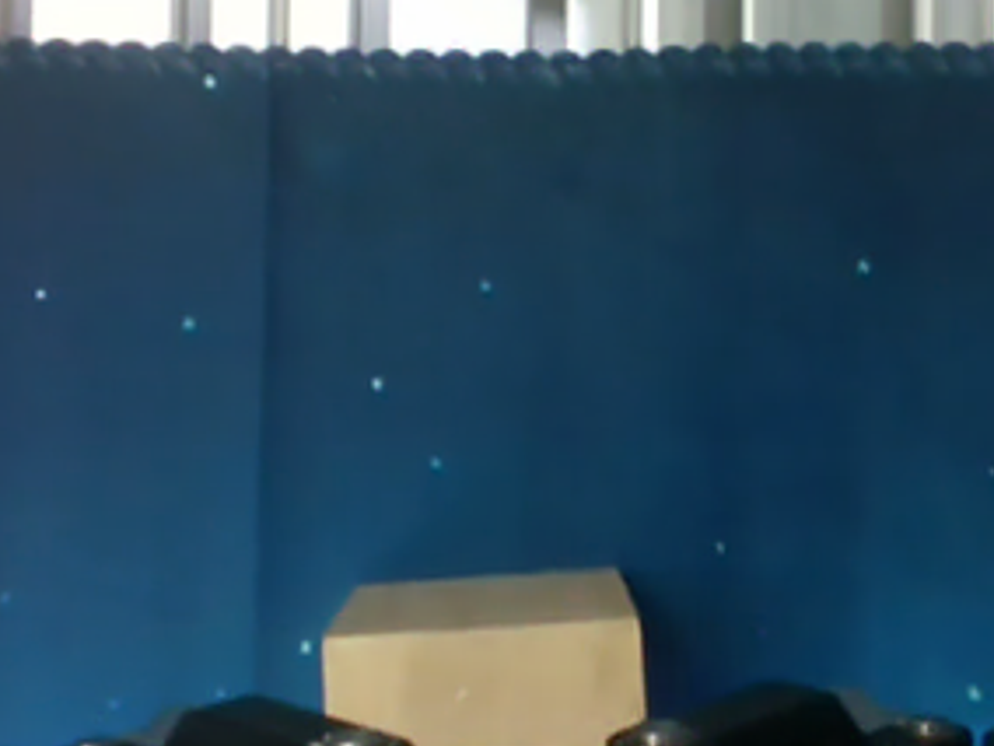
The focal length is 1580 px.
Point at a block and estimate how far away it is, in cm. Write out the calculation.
Pixel: (477, 663)
Edges: (323, 671), (642, 664)
Size in pixels = sqrt((642 - 323)^2 + (671 - 664)^2) = 319 px
Actual size ≈ 5.8 cm
Distance from the camera = focal length * actual size / size in pixels = 1580 * 5.8 / 319 = 28.7 cm
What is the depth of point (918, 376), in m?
0.351
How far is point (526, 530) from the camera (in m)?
0.349
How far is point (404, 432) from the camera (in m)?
0.349
